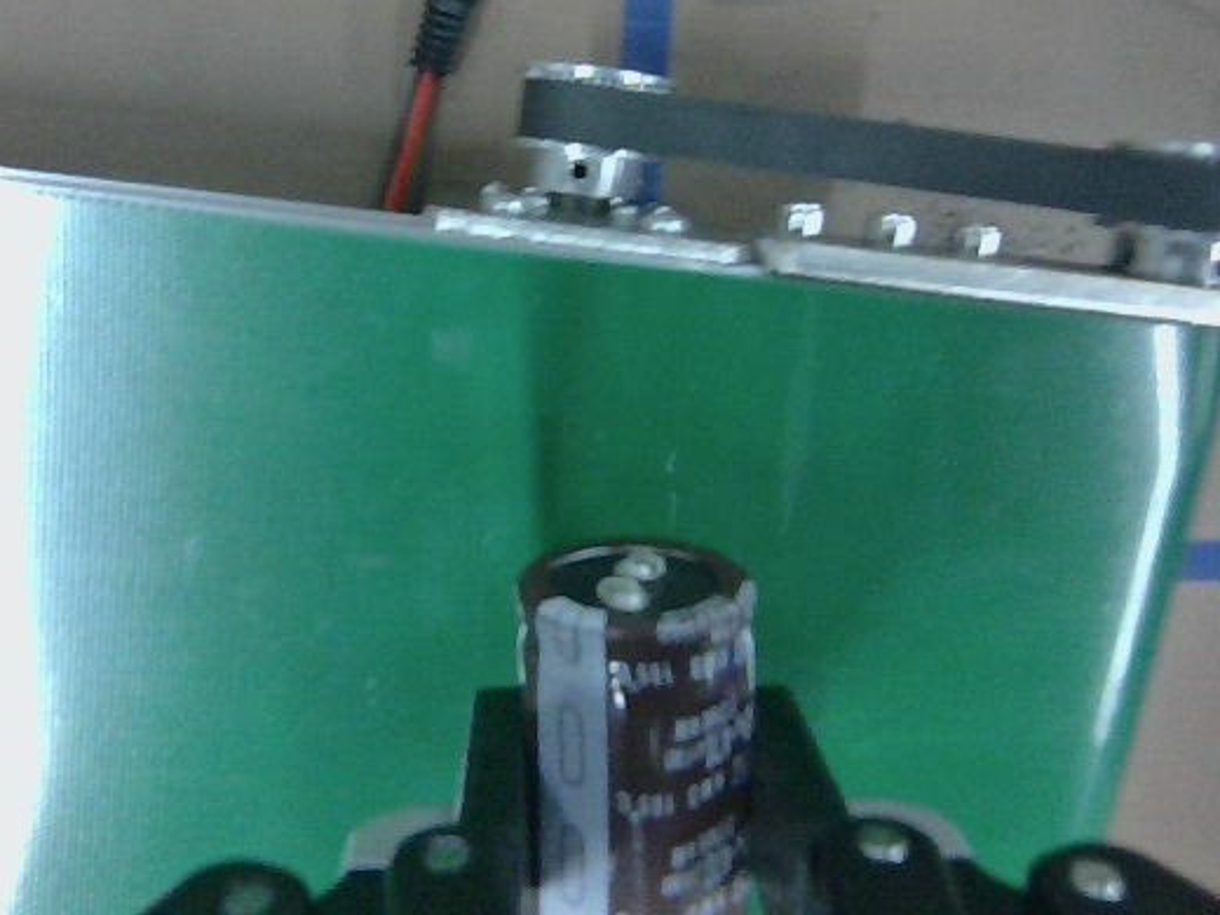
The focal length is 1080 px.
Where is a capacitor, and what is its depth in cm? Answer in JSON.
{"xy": [634, 639], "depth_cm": 12.5}
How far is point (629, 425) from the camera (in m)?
0.164
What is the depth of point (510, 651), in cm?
17.1
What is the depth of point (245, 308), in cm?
15.7
